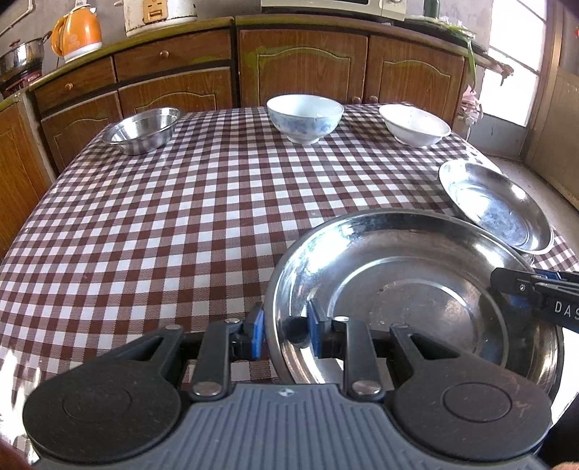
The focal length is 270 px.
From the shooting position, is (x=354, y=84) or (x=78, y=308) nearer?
(x=78, y=308)

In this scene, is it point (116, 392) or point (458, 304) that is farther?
point (458, 304)

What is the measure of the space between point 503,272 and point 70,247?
45.2 centimetres

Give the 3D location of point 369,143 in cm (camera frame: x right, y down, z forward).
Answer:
(14.8, -18.7, 45.0)

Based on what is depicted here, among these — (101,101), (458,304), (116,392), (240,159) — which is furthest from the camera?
(101,101)

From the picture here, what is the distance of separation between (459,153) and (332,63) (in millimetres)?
447

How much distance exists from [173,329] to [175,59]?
80.2 centimetres

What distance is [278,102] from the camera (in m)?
0.427

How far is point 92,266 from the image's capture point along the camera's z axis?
0.242 m

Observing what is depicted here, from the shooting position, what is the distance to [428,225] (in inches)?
8.24

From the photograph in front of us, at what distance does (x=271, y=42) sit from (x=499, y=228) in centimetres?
69.9

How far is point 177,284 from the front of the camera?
0.768 feet

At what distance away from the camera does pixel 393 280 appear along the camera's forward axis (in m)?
0.194

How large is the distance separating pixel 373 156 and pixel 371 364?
0.411 metres

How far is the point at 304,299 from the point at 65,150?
1.044m

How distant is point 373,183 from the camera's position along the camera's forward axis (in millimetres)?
352

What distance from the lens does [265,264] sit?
0.827 ft

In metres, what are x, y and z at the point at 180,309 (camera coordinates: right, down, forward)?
(-0.093, 0.055, 0.216)

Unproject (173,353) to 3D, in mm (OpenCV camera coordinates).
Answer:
(-36, 34, 74)

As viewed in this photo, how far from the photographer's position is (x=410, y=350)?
7.4cm

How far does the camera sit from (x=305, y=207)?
0.311m

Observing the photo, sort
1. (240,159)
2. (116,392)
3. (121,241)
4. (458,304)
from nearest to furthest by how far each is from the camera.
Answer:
(116,392)
(458,304)
(121,241)
(240,159)

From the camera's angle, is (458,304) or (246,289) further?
(246,289)
